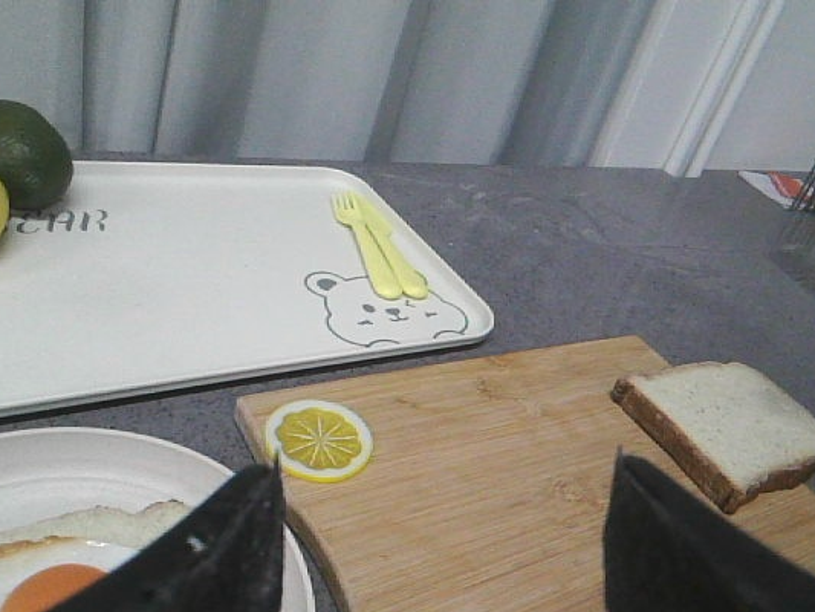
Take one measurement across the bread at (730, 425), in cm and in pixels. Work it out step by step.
True size ≈ 10.7 cm
Edges: (673, 367), (790, 487)
Size in pixels = √((790 − 673)² + (487 − 367)²) = 168 px
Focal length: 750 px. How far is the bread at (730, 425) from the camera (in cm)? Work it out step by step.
Distance from the camera = focal length × true size / size in pixels = 750 × 10.7 / 168 = 47.8 cm
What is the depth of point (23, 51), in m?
0.56
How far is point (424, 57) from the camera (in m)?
0.78
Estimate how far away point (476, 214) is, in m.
0.75
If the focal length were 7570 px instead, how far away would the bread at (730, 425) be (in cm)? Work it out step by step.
Distance from the camera = focal length × true size / size in pixels = 7570 × 10.7 / 168 = 482.1 cm
